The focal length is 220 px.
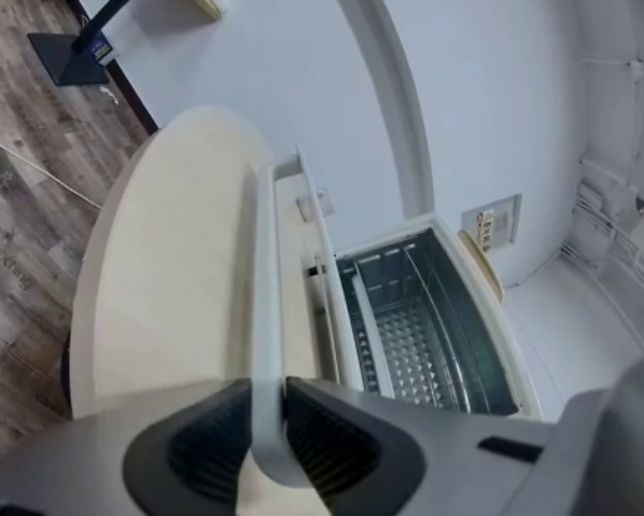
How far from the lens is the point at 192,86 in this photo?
91.7 cm

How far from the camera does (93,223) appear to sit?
0.591 meters

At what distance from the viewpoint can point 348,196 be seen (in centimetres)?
144.8

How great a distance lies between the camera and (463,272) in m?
0.335

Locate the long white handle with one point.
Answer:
(266, 311)

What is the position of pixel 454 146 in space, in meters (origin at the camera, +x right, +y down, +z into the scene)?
(0.794, -0.642, 1.204)

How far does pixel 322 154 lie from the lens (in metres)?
1.270

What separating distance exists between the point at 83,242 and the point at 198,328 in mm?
929

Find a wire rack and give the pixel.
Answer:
(423, 338)

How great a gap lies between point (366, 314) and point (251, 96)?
1.248m

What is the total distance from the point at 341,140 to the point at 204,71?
2.797ft

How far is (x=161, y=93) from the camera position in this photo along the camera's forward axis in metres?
0.891

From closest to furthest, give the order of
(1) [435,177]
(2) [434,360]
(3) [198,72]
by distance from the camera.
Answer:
(2) [434,360] < (3) [198,72] < (1) [435,177]

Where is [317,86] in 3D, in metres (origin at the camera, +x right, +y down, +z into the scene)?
(0.019, -0.919, 1.052)

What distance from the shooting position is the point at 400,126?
4.035ft

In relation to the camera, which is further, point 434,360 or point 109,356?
point 434,360

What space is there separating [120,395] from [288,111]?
4.466ft

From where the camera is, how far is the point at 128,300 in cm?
6.5

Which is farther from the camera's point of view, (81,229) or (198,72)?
(198,72)
